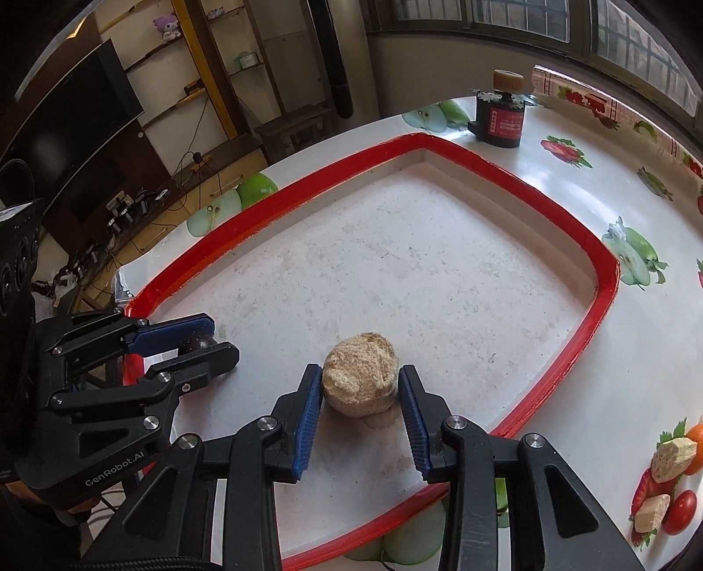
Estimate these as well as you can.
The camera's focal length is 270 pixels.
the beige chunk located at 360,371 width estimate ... 3 cm
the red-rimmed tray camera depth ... 22 cm
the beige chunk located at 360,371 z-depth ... 11 cm
